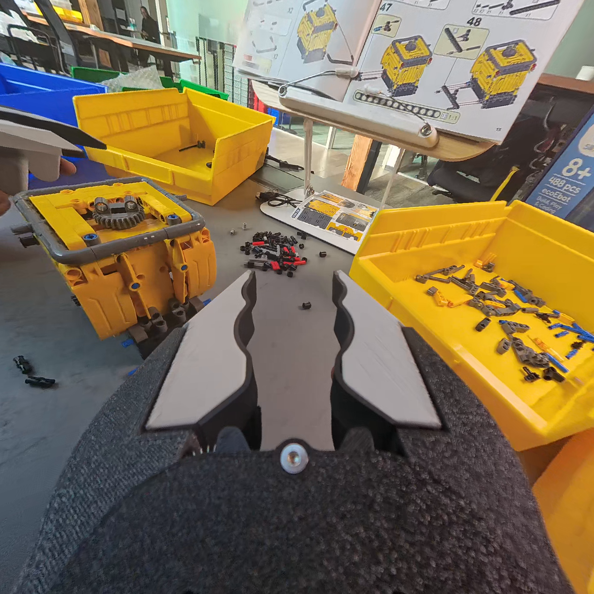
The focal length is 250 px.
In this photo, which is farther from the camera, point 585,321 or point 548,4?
point 585,321

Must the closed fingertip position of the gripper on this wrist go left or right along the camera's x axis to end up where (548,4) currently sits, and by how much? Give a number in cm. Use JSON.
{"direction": "right", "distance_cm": 23.7}

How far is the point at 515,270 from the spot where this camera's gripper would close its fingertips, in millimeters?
404

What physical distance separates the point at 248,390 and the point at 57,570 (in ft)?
0.14

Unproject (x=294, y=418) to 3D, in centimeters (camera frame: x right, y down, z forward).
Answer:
(-0.2, 9.3, 19.0)

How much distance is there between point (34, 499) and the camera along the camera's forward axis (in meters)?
0.14

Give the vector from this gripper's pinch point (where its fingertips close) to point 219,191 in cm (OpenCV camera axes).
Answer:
(-12.8, -16.0, 26.0)

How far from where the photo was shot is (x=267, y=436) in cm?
17.8

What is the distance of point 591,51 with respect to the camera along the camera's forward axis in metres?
1.42

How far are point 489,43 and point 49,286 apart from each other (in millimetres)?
502

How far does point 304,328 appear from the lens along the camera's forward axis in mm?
257

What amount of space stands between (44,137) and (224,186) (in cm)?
24.0

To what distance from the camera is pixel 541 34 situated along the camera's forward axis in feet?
0.78

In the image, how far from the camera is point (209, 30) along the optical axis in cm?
411.6

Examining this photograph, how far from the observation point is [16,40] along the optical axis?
1.53m

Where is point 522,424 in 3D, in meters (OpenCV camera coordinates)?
(0.150, 0.085, 0.166)

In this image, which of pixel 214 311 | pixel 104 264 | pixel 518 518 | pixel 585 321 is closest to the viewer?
pixel 518 518

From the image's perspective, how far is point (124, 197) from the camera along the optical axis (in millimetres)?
165

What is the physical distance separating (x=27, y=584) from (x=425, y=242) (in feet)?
1.20

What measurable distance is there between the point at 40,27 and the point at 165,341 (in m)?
5.24

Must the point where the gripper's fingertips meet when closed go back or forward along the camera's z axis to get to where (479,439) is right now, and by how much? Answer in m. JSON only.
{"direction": "back", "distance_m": 0.094}

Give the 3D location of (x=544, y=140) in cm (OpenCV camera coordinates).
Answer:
(117.3, -74.2, 117.9)

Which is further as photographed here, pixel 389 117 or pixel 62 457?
pixel 389 117

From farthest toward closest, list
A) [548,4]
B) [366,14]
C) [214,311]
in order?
[366,14]
[548,4]
[214,311]

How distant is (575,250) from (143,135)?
711 millimetres

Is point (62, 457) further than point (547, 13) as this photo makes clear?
No

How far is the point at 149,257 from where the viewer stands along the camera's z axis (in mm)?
171
